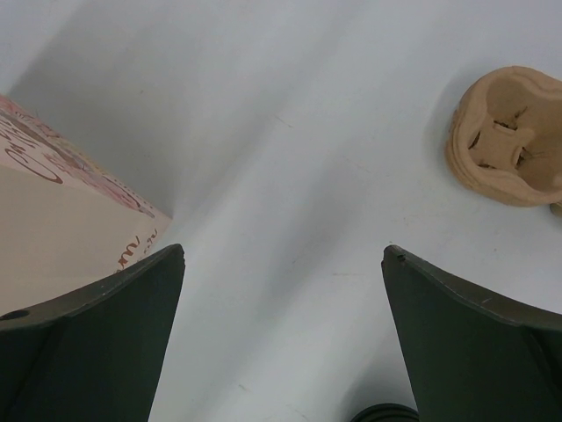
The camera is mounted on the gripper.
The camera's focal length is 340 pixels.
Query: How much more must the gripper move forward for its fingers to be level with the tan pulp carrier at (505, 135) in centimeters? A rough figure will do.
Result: 17cm
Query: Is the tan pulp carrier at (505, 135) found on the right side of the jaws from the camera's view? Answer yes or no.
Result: Yes
